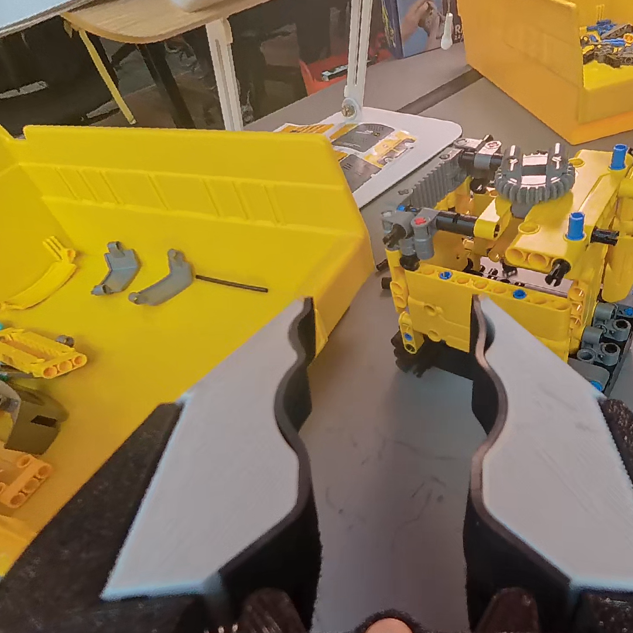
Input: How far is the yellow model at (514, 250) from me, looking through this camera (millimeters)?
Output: It's about 155 millimeters away.
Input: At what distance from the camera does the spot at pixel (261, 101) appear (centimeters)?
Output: Estimated at 254.5 centimeters.
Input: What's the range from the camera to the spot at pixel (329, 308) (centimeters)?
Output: It's about 24.8 centimeters away.
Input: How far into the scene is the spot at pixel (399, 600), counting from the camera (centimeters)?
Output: Close to 16.9 centimeters.
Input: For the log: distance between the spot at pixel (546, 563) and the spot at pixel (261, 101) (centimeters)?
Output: Estimated: 272.8 centimeters.
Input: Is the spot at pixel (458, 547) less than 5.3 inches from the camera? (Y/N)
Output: N
